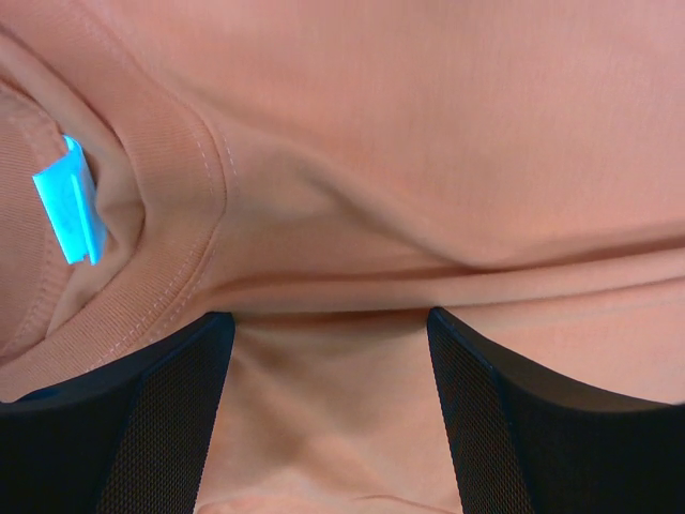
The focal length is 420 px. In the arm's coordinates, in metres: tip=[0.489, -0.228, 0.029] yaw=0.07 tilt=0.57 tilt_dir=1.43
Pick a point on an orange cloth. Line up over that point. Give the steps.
Orange cloth: at (319, 170)
Spot straight below the gripper: (327, 315)
Error right in the image ~ -0.001 m
Error up in the image ~ 0.051 m
Image right, in the arm's axes = (cos(yaw), sin(yaw)) = (cos(0.07), sin(0.07)) = (0.998, 0.070)
Image up, in the arm's axes = (-sin(yaw), cos(yaw)) = (-0.070, 0.998)
Move = error right * image right + error up * image up = -0.001 * (0.998, 0.070) + 0.051 * (-0.070, 0.998) = (-0.005, 0.051) m
Target = tip + move = (0.489, -0.228) + (-0.005, 0.051) = (0.484, -0.177) m
Distance to move = sqrt((-0.005)**2 + 0.051**2) = 0.051 m
Lined up to begin with (within 0.02 m)? 0.051 >= 0.02, so no
